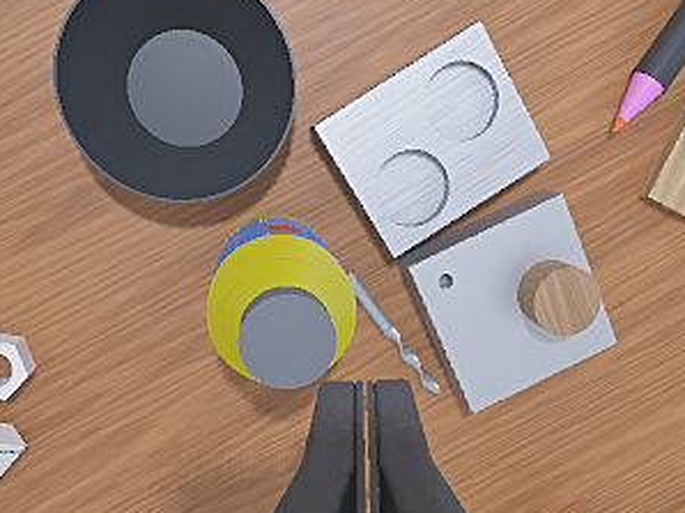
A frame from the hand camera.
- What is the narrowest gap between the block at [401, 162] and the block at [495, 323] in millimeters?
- 6 millimeters.
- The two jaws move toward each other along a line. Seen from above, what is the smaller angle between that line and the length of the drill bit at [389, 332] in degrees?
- 55°.
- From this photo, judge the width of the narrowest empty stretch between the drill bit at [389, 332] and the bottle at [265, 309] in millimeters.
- 5 millimeters.
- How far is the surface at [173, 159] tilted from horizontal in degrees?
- 55°.
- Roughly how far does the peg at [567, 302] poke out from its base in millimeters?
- 20 millimeters.
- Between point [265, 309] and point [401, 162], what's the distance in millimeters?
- 134 millimeters.
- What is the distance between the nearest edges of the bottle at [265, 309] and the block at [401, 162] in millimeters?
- 22 millimeters.
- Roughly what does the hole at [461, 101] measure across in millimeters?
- 34 millimeters.
